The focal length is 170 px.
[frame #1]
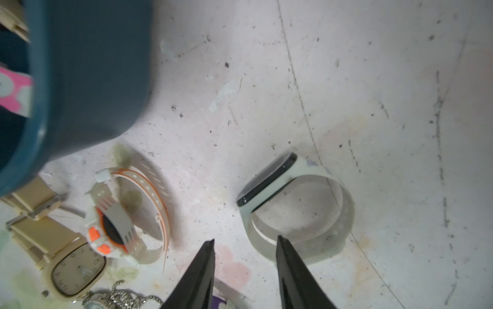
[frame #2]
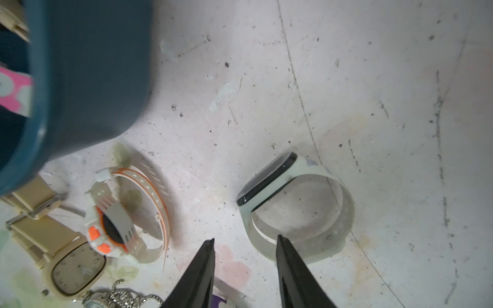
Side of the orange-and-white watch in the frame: left.
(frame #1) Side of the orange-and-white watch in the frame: left.
